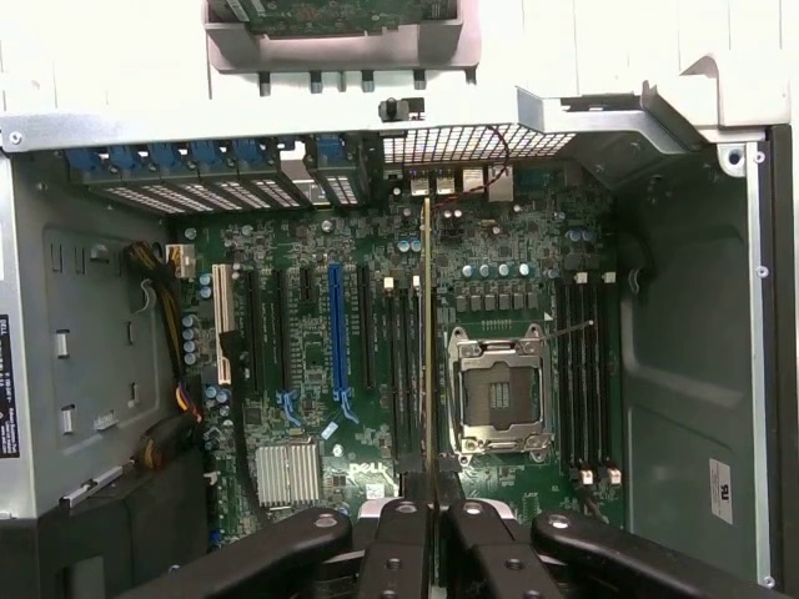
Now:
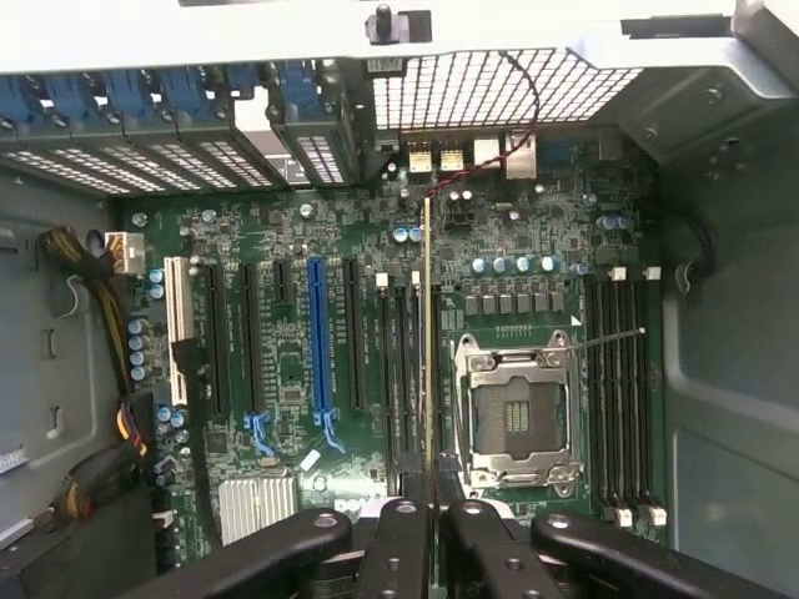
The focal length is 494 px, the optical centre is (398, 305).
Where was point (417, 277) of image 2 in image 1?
[417, 280]
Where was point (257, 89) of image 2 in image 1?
[297, 143]
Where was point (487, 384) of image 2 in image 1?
[475, 368]
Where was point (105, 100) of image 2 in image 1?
[186, 151]
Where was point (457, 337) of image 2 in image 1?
[450, 330]
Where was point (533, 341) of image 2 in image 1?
[513, 333]
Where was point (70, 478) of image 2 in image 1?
[147, 437]
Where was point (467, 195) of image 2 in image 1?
[458, 213]
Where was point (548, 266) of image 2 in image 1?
[525, 271]
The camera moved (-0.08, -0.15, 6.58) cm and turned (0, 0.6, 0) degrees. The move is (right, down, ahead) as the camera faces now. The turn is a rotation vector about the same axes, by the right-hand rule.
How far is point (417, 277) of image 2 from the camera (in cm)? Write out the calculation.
Match in image 1: (417, 280)
Lens distortion: small
Corrected for the turn = (417, 280) rotated by (0, -0.6, 0) degrees = (412, 280)
Shift in x = 412 - 417 = -5 px, too small to triangulate
Estimated depth ≈ 28.0 cm
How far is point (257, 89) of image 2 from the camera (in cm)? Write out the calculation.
Match in image 1: (297, 143)
Lens distortion: small
Corrected for the turn = (297, 143) rotated by (0, -0.6, 0) degrees = (292, 143)
Shift in y = 143 - 89 = 54 px
Pixels from centre = 143 - 305 = -162 px
Depth = (focal length * move down - pixels from centre * move ahead) / shift = (494 * (-0.15) - (-162) * 6.58) / 54 = (-74.1 - (-1065.96)) / 54 = 991.86 / 54 = 18.4 cm
